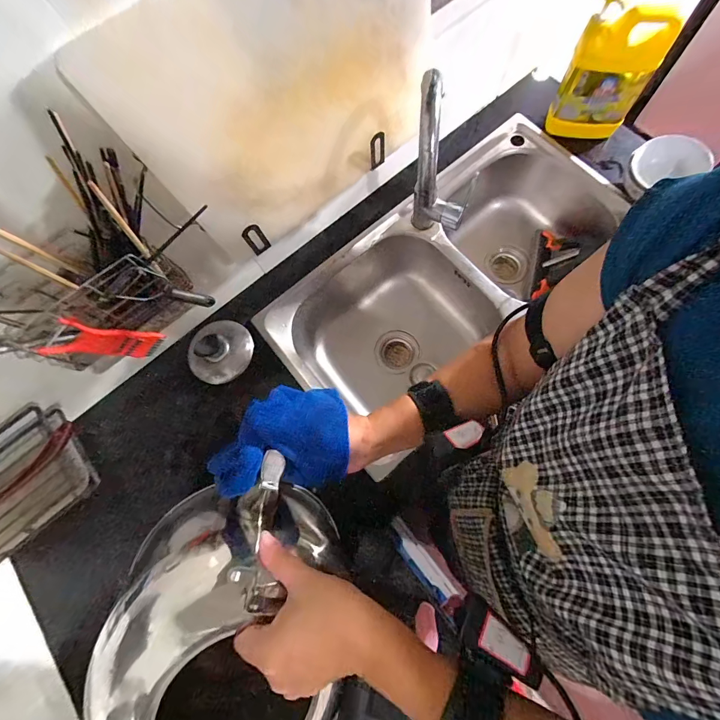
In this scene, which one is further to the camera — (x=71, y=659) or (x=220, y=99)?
(x=71, y=659)

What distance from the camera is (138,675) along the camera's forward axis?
335 millimetres

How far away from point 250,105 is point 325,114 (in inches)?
4.42

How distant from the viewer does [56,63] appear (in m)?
0.322

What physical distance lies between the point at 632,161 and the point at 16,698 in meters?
1.318

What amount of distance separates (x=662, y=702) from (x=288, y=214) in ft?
2.117

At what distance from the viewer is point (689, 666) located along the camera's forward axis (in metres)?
0.178

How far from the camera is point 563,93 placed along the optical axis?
63.1cm

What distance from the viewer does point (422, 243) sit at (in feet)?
2.377

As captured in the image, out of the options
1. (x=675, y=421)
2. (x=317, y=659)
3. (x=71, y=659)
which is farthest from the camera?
(x=71, y=659)

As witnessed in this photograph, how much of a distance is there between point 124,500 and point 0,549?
15.4 cm

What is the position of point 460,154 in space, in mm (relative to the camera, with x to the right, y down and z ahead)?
(217, -438, 726)

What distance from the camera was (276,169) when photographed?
0.512 m

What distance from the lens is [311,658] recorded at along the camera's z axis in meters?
0.278

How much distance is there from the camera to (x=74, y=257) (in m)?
0.465

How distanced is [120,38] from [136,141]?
0.089 meters

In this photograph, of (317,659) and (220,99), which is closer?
(317,659)

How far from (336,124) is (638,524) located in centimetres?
58.6

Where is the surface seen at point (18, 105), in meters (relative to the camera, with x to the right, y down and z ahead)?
(-0.307, -0.232, 0.334)

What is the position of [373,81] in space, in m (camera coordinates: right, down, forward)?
(0.022, -0.406, 0.500)

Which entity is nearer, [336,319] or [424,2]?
[424,2]

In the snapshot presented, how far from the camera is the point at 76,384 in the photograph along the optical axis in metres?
0.670

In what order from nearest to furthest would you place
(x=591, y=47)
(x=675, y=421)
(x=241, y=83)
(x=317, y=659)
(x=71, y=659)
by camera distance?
(x=675, y=421), (x=317, y=659), (x=241, y=83), (x=591, y=47), (x=71, y=659)
